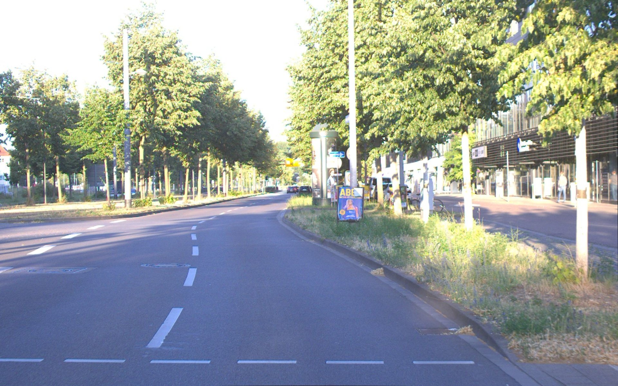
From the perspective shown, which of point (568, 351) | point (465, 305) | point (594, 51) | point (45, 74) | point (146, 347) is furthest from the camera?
point (45, 74)

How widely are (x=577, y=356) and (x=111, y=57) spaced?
169 ft

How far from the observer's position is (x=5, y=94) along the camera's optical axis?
69.7 m

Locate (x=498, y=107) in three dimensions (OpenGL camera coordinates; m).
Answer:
(3.59, 1.51, -20.67)

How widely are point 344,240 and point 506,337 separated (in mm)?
14216

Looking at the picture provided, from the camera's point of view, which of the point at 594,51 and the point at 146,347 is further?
the point at 594,51

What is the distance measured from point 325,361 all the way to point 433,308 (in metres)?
4.15

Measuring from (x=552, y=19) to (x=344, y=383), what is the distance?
214 inches

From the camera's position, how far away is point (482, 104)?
828 inches

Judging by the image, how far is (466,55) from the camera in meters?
19.7

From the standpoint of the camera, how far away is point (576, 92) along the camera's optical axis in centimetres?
1128

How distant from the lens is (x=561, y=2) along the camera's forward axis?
39.4ft

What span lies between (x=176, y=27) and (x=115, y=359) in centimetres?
5218

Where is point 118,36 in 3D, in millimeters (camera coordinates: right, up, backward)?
(-9941, 7998, -58208)

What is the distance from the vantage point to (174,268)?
18.7 metres

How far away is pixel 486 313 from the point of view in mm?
10891

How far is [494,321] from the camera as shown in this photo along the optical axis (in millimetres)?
10718

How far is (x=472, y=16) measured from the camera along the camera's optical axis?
20977 millimetres

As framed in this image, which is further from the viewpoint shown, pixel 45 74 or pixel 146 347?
pixel 45 74

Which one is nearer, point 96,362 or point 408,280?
point 96,362

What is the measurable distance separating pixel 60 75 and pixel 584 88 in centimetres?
7196

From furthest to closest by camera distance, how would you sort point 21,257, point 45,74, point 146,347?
point 45,74
point 21,257
point 146,347

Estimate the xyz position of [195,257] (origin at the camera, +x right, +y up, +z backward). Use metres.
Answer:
(-2.13, -1.30, -21.09)
